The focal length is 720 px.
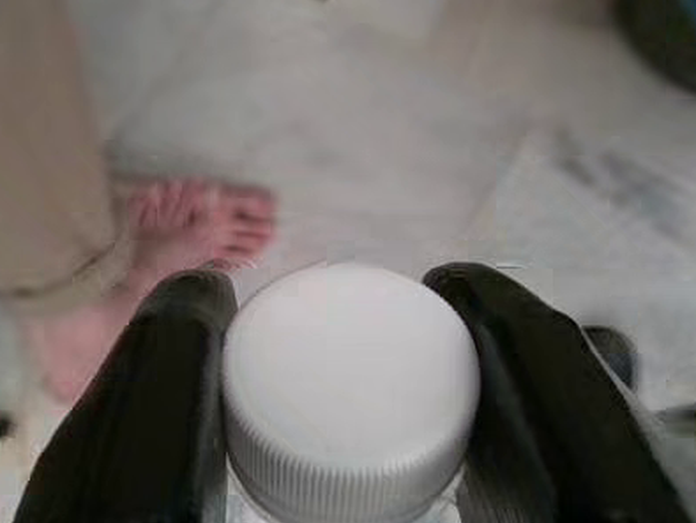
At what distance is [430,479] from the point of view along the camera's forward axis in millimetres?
76

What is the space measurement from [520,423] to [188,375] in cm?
3.2

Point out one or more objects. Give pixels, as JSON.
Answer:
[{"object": "clear plastic bottle", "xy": [352, 386]}]

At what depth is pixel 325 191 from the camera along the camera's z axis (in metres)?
0.699

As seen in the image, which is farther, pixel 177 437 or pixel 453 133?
pixel 453 133

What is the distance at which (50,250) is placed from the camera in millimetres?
428

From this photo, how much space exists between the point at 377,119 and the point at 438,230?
4.89 inches

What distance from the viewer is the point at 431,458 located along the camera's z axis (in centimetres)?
7.4

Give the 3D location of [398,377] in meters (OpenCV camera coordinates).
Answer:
(0.005, 0.012, 0.079)

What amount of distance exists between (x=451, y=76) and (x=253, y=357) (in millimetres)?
655

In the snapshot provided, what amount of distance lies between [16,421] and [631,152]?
25.89 inches

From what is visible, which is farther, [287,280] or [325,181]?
[325,181]

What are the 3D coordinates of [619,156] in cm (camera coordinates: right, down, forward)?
(24.4, -9.6, 67.5)

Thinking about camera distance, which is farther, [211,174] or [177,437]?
[211,174]

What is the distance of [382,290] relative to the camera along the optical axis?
88 millimetres

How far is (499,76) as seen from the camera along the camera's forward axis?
0.694m

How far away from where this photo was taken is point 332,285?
8.8 centimetres

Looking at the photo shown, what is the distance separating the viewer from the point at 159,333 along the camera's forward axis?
0.246ft
